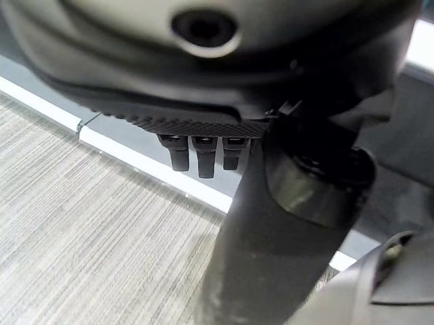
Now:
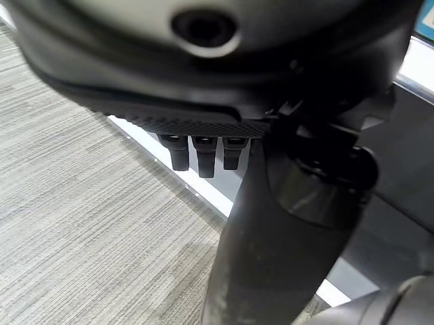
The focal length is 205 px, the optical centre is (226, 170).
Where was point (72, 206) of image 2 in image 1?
[67, 238]
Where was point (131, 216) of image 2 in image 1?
[131, 233]
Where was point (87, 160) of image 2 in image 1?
[69, 187]
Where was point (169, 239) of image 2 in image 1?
[176, 246]
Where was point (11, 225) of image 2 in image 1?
[10, 273]
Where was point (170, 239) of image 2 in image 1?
[177, 246]
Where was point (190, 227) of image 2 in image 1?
[194, 230]
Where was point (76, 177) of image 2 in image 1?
[62, 208]
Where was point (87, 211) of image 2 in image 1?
[85, 239]
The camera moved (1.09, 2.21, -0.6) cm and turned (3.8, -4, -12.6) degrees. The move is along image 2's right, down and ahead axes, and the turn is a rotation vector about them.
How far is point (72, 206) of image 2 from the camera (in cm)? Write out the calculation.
Match in image 1: (67, 238)
Lens distortion: small
With the camera's turn undone = (67, 238) rotated by (-3.8, 4, 12.6) degrees = (74, 215)
Shift in y = 215 - 206 = 9 px, too small to triangulate
Depth by eye ~ 50.4 cm
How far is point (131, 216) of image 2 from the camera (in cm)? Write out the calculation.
Match in image 1: (131, 233)
Lens distortion: small
With the camera's turn undone = (131, 233) rotated by (-3.8, 4, 12.6) degrees = (134, 225)
Shift in y = 225 - 216 = 9 px, too small to triangulate
Depth by eye ~ 51.6 cm
